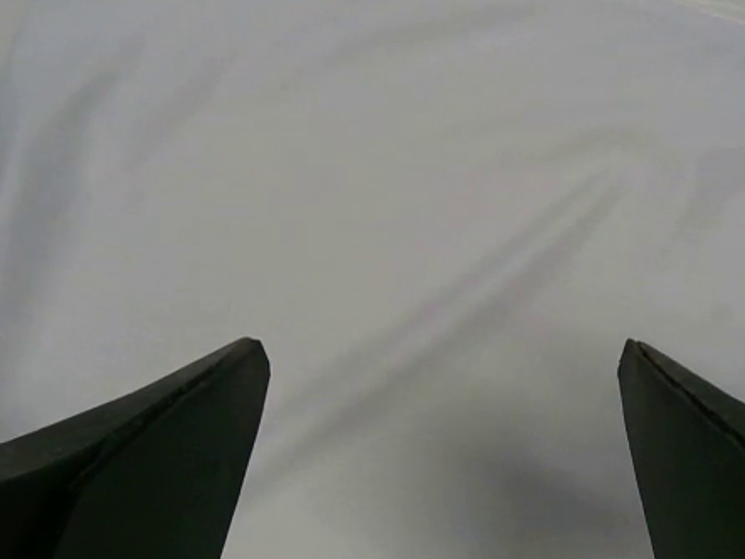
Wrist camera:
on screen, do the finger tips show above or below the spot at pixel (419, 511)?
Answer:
above
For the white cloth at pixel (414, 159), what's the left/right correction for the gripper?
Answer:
left by 1.9 centimeters
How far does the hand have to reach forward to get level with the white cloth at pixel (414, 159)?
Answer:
~14.7 centimeters
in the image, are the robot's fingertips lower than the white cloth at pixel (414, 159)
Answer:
yes
